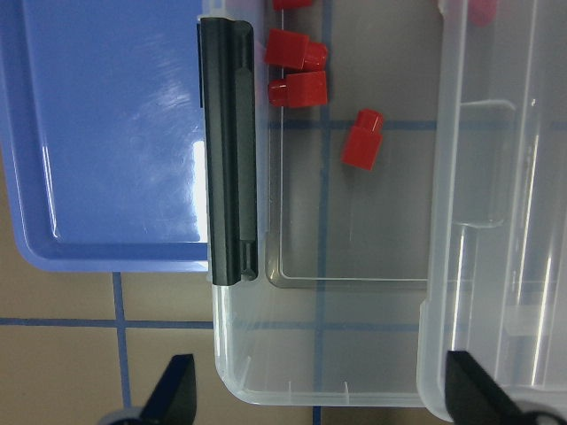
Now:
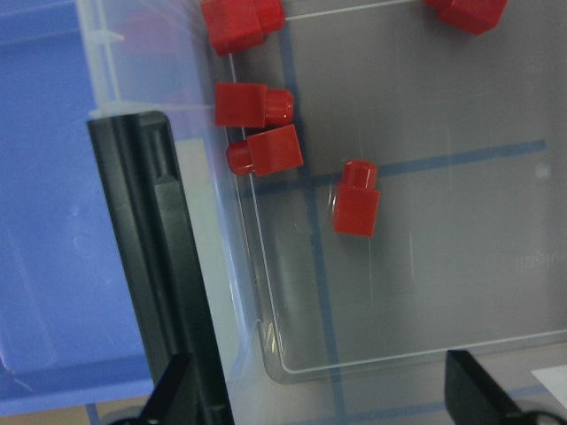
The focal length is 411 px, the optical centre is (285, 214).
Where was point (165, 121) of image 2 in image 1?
[250, 30]
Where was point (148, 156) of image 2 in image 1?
[236, 51]
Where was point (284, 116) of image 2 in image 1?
[318, 64]
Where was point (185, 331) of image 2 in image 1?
[236, 180]
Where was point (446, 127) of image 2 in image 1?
[442, 98]
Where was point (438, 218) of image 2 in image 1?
[423, 170]
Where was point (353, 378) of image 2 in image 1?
[334, 292]
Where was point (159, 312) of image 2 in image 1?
[222, 161]
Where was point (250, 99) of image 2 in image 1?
[295, 45]
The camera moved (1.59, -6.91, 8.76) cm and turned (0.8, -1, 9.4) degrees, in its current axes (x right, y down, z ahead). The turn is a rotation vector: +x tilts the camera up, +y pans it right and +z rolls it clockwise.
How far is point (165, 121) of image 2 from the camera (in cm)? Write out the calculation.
In image 1: (250, 30)
Lens distortion: small
Corrected for the turn = (250, 30) rotated by (-0.8, 1, -9.4) degrees = (229, 45)
Parallax in y = 45 - 121 = -76 px
Pixels from centre = 45 - 214 = -169 px
Depth = (focal length · move down - pixels from centre · move ahead) / parallax = (411 · (-6.91) - (-169) · 8.76) / (-76) = (-2840.01 - (-1480.44)) / (-76) = -1359.57 / (-76) = 17.9 cm
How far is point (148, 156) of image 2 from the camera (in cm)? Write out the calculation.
In image 1: (236, 51)
Lens distortion: small
Corrected for the turn = (236, 51) rotated by (-0.8, 1, -9.4) degrees = (218, 67)
Parallax in y = 67 - 156 = -89 px
Pixels from centre = 67 - 214 = -147 px
Depth = (focal length · move down - pixels from centre · move ahead) / parallax = (411 · (-6.91) - (-147) · 8.76) / (-89) = (-2840.01 - (-1287.72)) / (-89) = -1552.29 / (-89) = 17.4 cm
